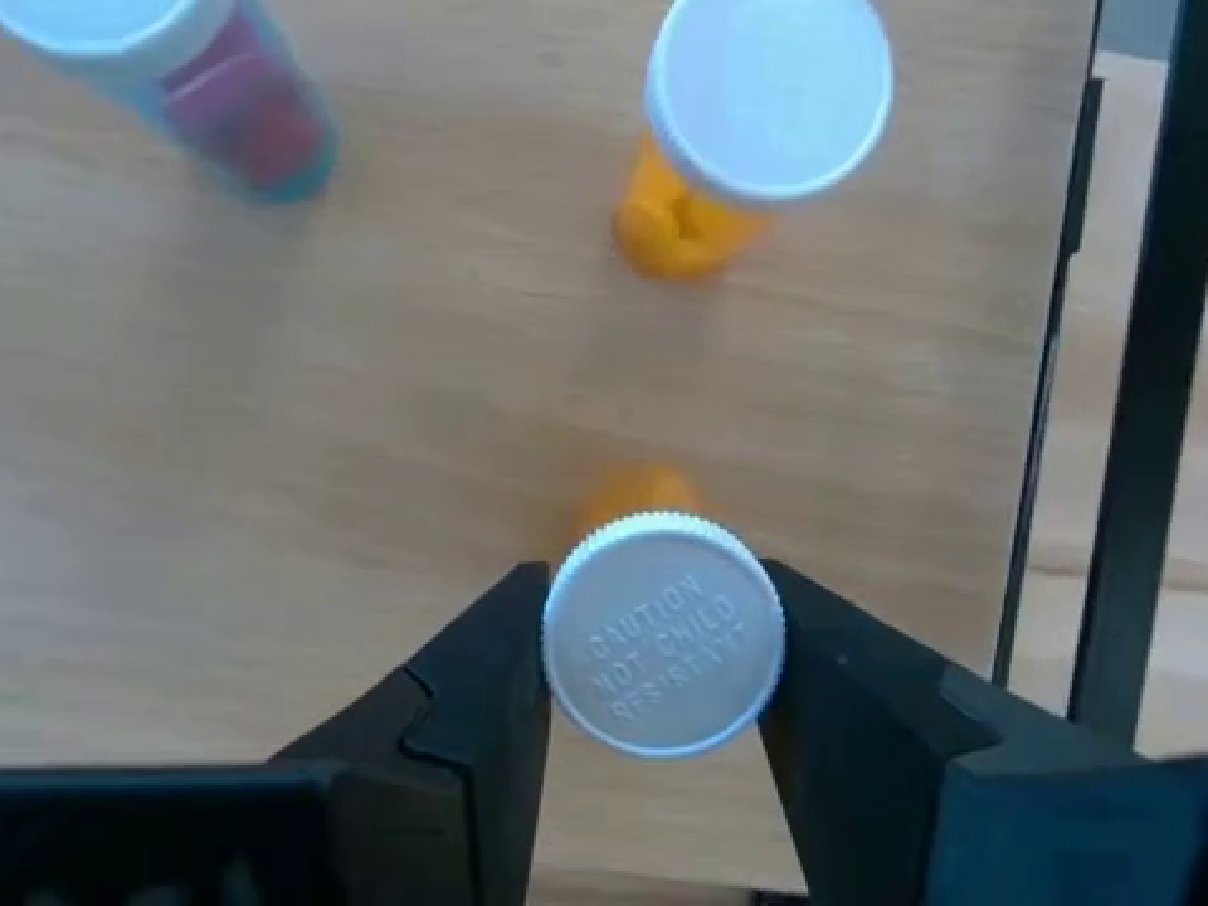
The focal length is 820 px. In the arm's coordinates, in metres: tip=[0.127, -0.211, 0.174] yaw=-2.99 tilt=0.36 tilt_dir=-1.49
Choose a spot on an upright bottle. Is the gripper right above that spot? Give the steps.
Upright bottle: at (665, 637)
Going straight down, the gripper lands at: (659, 593)
Error right in the picture ≈ -0.001 m
Error up in the picture ≈ -0.001 m
Picture right, in the arm's axes = (cos(yaw), sin(yaw)) = (cos(-2.99), sin(-2.99)) = (-0.989, -0.151)
Picture up, in the arm's axes = (-sin(yaw), cos(yaw)) = (0.151, -0.989)
Move = error right × picture right + error up × picture up = -0.001 × (-0.989, -0.151) + (-0.001) × (0.151, -0.989) = (0.001, 0.001) m
Goal = tip + move = (0.127, -0.211) + (0.001, 0.001) = (0.128, -0.210) m
Distance to move = √(0.001² + 0.001²) = 0.001 m
Lined up (within 0.02 m)? 0.001 < 0.02, so yes
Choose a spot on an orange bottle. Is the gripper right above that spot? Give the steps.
Orange bottle: at (731, 137)
Going straight down, the gripper lands at: (659, 593)
Error right in the picture ≈ 0.005 m
Error up in the picture ≈ 0.052 m
Picture right, in the arm's axes = (cos(yaw), sin(yaw)) = (cos(-2.99), sin(-2.99)) = (-0.989, -0.151)
Picture up, in the arm's axes = (-sin(yaw), cos(yaw)) = (0.151, -0.989)
Move = error right × picture right + error up × picture up = 0.005 × (-0.989, -0.151) + 0.052 × (0.151, -0.989) = (0.003, -0.052) m
Goal = tip + move = (0.127, -0.211) + (0.003, -0.052) = (0.130, -0.263) m
Distance to move = √(0.003² + (-0.052)²) = 0.052 m
Lined up (within 0.02 m)? 0.052 ≥ 0.02, so no
